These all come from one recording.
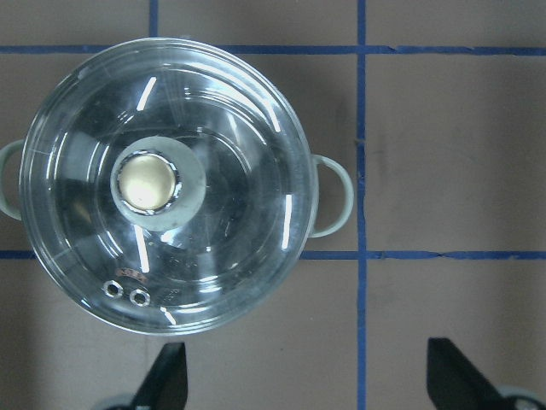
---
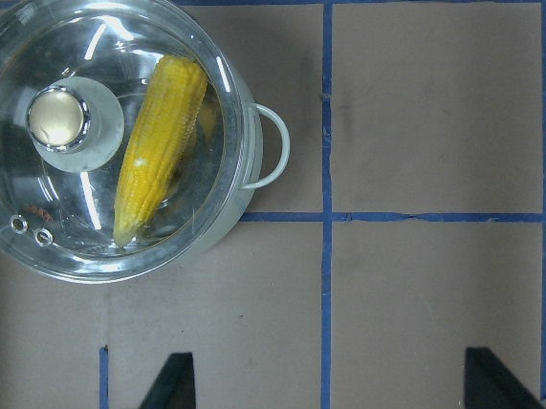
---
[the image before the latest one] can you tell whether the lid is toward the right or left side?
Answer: Left.
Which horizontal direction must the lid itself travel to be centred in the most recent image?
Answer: Right.
